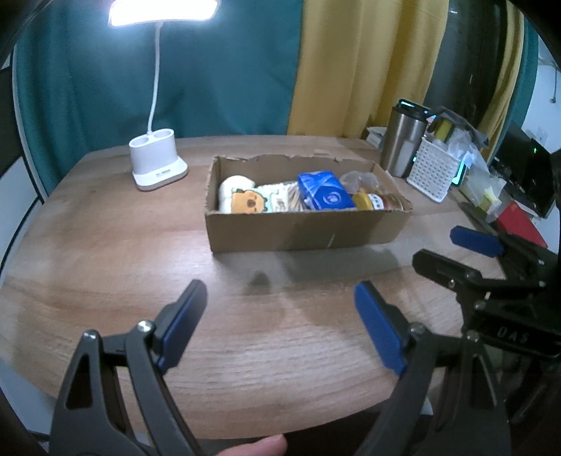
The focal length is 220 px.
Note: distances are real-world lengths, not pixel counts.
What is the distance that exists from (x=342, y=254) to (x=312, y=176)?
111mm

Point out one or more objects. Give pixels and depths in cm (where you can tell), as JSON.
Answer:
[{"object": "white perforated basket", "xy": [435, 172], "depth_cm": 36.0}, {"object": "red box", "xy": [521, 225]}, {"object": "white roll", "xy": [236, 186]}, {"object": "blue tissue pack", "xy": [324, 191], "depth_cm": 26.3}, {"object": "open cardboard box", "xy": [302, 228], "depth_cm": 23.4}, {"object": "cartoon-print pack", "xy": [251, 203], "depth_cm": 22.8}]

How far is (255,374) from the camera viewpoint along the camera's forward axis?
0.521 feet

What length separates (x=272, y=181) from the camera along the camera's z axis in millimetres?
316

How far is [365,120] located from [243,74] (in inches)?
15.68

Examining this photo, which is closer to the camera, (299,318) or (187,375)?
(187,375)

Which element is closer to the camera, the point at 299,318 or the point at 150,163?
the point at 299,318

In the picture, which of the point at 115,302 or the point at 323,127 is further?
the point at 323,127

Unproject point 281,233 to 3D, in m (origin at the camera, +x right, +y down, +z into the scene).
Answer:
(0.002, 0.007, 0.235)

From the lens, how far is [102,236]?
24.1 centimetres

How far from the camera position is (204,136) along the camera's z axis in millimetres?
507

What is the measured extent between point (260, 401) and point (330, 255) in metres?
0.19

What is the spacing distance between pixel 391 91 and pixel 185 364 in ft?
2.55

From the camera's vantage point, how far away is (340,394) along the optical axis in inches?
5.78

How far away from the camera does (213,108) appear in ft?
1.49

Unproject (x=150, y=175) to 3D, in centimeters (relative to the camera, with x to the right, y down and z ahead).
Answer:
(-23.4, -9.5, 33.5)

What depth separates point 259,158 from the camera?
0.30 m

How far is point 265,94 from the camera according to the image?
454 mm
